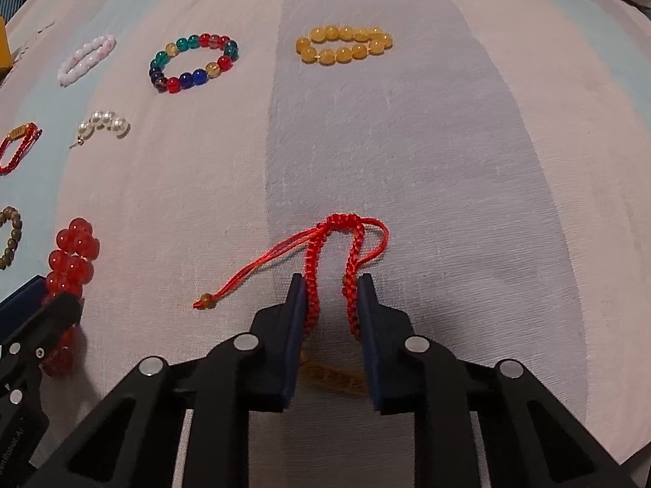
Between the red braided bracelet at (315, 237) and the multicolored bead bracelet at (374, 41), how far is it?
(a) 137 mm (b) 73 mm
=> (a) 137 mm
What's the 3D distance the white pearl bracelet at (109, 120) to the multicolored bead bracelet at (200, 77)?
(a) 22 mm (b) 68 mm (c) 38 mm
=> (b) 68 mm
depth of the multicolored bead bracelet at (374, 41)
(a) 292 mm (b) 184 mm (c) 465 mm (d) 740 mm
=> (b) 184 mm
